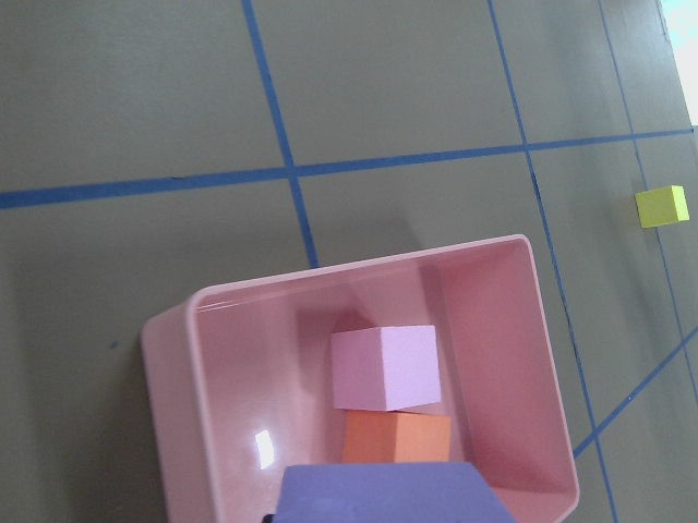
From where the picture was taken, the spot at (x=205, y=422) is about 24 centimetres away.
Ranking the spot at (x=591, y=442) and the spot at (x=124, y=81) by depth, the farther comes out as the spot at (x=591, y=442).
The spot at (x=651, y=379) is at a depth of 80 centimetres.
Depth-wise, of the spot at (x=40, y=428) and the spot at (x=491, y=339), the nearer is the spot at (x=40, y=428).
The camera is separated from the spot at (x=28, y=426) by 27 centimetres.
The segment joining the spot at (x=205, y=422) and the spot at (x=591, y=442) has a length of 58 centimetres.
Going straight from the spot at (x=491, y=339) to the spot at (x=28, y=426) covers 35 centimetres.
